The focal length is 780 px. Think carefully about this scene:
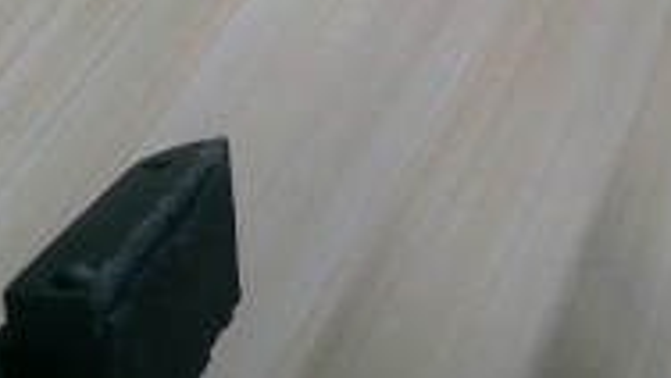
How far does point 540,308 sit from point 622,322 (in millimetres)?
14

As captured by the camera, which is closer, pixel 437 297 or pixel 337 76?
pixel 437 297

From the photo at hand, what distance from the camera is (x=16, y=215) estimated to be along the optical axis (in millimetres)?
145

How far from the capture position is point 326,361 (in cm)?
13.0

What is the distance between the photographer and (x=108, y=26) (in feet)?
0.530

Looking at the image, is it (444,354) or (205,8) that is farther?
(205,8)

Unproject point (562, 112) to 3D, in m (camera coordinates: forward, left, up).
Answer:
(0.148, -0.045, 0.015)

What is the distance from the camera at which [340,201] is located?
14.2cm

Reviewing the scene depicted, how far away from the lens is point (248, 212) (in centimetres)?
14.3

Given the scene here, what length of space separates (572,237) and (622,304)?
0.048 ft

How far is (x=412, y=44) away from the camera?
0.513 feet

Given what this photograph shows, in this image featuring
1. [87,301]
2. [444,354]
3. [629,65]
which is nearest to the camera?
[87,301]

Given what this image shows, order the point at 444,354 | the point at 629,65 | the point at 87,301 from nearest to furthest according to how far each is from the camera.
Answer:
1. the point at 87,301
2. the point at 444,354
3. the point at 629,65

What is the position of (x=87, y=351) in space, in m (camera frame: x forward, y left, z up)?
(0.068, 0.020, -0.013)

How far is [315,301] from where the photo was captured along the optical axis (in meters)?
0.135

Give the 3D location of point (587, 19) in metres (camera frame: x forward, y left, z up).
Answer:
(0.157, -0.053, 0.036)

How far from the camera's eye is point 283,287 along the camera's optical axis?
5.36 inches

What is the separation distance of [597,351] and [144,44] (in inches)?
4.10

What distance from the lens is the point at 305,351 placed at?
131mm

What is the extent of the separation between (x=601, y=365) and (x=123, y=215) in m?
0.085

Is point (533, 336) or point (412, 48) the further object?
point (412, 48)

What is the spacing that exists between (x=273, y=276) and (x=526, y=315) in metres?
0.044

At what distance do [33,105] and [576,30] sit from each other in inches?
4.25
